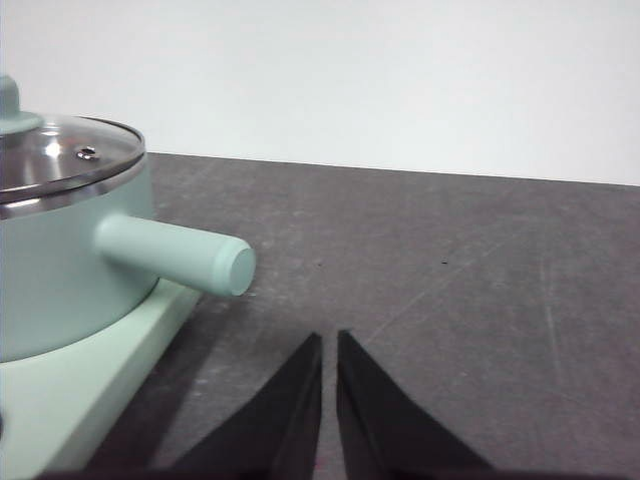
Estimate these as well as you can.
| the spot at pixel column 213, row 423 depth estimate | 27.7 centimetres |
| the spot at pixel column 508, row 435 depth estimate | 27.4 centimetres |
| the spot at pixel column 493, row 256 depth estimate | 47.6 centimetres |
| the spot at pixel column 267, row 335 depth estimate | 35.2 centimetres |
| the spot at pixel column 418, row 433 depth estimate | 7.4 centimetres |
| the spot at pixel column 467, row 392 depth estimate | 30.5 centimetres |
